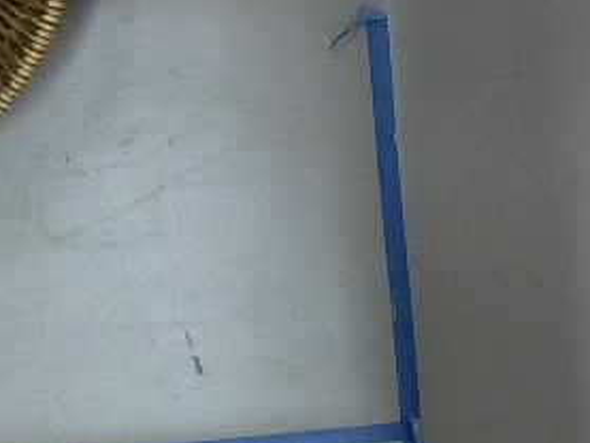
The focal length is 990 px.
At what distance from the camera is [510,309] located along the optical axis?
1.573 feet

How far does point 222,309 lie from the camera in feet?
1.581

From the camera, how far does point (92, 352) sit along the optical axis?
0.487 m

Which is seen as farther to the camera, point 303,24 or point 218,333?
point 218,333

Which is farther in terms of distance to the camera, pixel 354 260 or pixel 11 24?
pixel 354 260

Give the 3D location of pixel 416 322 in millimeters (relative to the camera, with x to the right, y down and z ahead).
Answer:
(59, 49, 482)

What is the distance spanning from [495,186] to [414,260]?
5.2 centimetres

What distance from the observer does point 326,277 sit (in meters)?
0.478

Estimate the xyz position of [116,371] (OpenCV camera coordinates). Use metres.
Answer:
(-0.088, 0.074, 0.489)

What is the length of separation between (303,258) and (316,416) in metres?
0.081

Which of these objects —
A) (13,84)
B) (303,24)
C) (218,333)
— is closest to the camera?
(13,84)

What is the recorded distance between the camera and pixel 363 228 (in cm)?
47.2

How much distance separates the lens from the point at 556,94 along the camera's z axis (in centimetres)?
45.7

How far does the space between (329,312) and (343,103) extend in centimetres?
10.2

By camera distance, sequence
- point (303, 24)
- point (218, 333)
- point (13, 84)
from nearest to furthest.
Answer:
point (13, 84), point (303, 24), point (218, 333)

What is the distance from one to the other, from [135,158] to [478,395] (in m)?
0.203

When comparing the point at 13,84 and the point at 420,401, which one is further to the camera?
the point at 420,401

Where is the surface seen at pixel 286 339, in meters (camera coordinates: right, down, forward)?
(-0.004, 0.058, 0.485)

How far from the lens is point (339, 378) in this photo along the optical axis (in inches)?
19.22

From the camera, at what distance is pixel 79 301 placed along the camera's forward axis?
0.482 metres

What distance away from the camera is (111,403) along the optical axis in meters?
0.493

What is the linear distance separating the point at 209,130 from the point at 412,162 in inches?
3.80

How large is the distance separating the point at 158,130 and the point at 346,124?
3.46 inches
